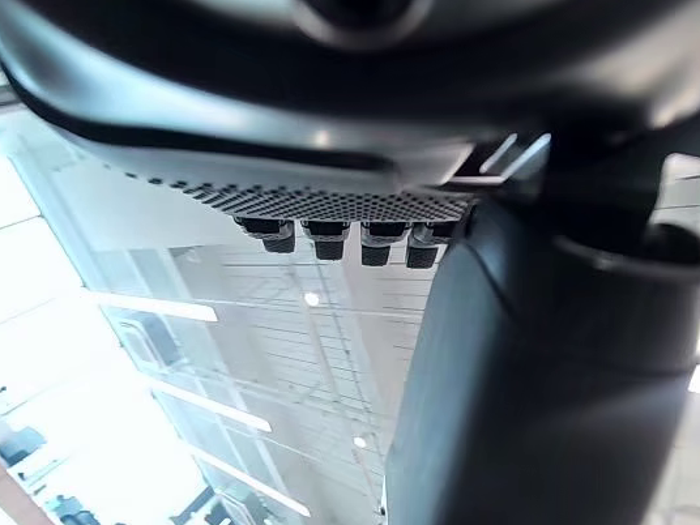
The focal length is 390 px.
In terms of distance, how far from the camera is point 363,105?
4.7 centimetres

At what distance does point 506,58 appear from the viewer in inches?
1.69

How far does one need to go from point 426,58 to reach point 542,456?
0.164 ft

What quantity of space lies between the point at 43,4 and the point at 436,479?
0.075 metres

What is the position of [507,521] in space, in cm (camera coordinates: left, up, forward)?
(-2.2, -3.6, 5.1)

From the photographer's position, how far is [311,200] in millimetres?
76

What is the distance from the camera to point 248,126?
0.166ft

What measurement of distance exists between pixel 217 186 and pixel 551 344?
5.8 cm

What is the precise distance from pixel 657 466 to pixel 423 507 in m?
0.032

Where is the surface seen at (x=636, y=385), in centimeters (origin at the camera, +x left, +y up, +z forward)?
(-3.4, -1.5, 4.5)

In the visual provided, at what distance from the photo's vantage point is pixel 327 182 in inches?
2.47

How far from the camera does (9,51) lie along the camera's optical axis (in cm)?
4.8

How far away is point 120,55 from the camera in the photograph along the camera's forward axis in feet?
0.150

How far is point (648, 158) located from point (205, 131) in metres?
0.055

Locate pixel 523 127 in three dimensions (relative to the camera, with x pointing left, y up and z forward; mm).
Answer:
(-21, 16, 48)

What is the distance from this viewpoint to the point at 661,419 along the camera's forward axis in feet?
0.148

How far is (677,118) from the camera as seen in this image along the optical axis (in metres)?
0.046
